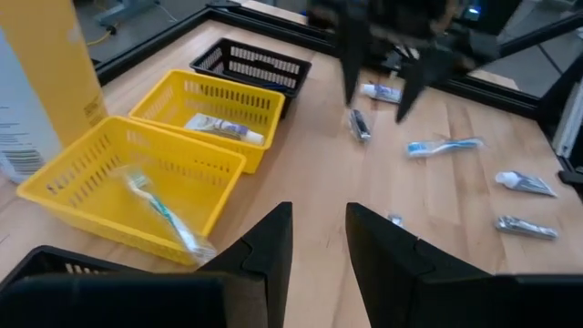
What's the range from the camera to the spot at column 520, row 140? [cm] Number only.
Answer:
53.2
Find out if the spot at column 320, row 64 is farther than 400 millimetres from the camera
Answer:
yep
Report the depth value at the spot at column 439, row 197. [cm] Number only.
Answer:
39.0
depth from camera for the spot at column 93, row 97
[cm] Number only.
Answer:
28.0
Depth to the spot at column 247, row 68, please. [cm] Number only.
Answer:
49.6
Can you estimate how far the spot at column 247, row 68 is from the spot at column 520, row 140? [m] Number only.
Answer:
0.507
